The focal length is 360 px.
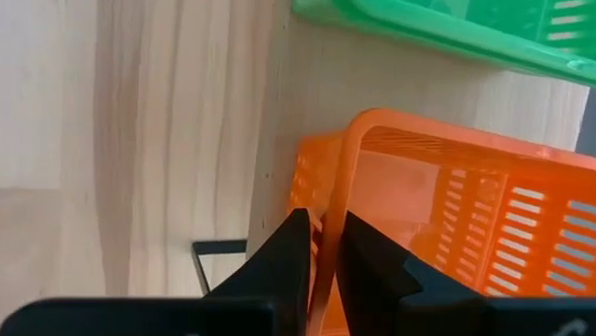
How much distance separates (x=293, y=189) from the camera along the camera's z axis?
0.14 metres

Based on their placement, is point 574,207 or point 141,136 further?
point 141,136

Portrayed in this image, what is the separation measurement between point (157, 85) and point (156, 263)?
136 mm

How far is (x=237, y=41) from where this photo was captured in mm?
268

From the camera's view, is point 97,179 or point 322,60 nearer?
point 322,60

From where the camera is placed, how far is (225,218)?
294mm

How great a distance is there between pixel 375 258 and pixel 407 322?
0.02m

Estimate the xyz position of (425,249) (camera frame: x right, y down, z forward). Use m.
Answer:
(0.063, 0.040, 0.180)

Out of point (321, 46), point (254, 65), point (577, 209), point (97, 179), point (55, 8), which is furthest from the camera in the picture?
point (254, 65)

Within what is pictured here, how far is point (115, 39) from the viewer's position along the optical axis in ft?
0.78

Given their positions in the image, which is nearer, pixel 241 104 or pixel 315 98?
pixel 315 98

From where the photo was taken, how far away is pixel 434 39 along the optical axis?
0.262 feet

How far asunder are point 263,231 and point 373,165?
0.06 m

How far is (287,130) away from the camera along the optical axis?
0.14m

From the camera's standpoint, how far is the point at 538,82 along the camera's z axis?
0.19 m

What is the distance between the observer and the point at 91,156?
245 millimetres

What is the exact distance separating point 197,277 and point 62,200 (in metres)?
0.12

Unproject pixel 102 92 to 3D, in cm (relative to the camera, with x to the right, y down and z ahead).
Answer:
(-13.3, -5.1, 24.0)

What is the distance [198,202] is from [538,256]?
0.22 meters

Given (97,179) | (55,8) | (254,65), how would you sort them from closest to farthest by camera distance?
(55,8), (97,179), (254,65)

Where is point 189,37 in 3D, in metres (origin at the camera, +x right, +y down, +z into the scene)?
(-0.078, -0.094, 0.254)

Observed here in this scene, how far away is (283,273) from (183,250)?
0.788ft

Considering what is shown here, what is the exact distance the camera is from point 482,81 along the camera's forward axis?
173 millimetres
